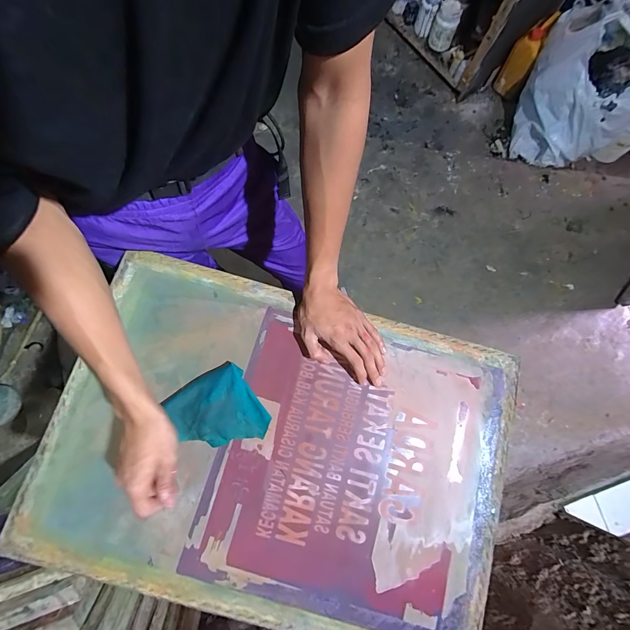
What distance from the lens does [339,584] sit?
0.424 meters

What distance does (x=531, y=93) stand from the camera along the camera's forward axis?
1.621 meters

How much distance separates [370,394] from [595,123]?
1774 millimetres

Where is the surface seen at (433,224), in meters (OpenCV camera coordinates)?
(0.543, -0.406, 1.505)

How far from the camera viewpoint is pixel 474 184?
1.588 m

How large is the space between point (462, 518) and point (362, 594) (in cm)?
17.5

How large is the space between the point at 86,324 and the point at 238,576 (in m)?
0.380

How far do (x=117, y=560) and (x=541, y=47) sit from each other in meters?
2.379

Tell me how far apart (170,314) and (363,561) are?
0.455 metres

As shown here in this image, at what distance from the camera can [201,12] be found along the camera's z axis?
0.205 meters

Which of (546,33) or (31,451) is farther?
(546,33)

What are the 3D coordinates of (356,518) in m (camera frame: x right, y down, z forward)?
(0.058, 0.290, 0.446)

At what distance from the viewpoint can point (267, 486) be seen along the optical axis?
1.477ft

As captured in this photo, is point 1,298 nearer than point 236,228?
No

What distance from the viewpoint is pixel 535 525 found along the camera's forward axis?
0.980 metres

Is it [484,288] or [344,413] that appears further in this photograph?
[484,288]

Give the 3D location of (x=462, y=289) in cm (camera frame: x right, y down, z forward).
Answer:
(64.7, -10.8, 143.2)

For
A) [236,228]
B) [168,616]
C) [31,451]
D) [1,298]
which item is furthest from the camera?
[1,298]

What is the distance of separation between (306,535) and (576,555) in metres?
0.858

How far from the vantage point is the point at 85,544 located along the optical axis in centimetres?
42.1

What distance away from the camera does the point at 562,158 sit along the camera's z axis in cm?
162.0

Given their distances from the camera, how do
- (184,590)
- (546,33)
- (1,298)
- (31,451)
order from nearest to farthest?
(184,590) < (31,451) < (1,298) < (546,33)

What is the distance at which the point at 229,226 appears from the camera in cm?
57.2
